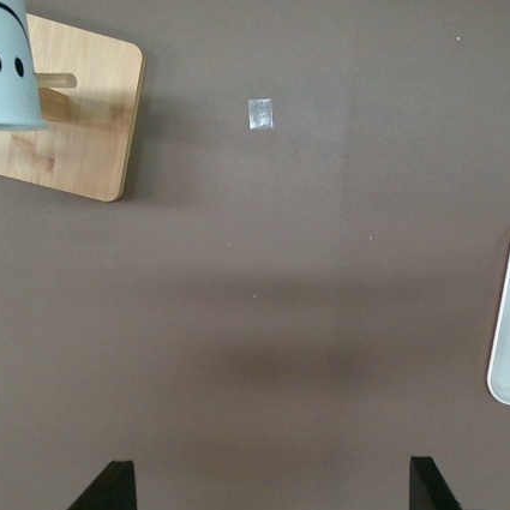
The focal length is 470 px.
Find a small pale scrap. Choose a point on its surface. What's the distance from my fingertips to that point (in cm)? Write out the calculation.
Where the fingertips would meet: at (275, 468), depth ≈ 16.4 cm
Small pale scrap: at (259, 108), depth ≈ 48.1 cm
Forward = object depth − fingertip depth = 48.1 − 16.4 = 31.7 cm
Right of the fingertips ≈ -3.7 cm
Down from the fingertips ≈ -25.4 cm
Straight-line distance = √(forward² + right² + down²) = √(31.7² + (-3.7)² + (-25.4)²) = 40.8 cm
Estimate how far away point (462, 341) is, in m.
0.539
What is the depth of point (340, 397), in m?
0.552
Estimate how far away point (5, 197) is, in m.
0.496
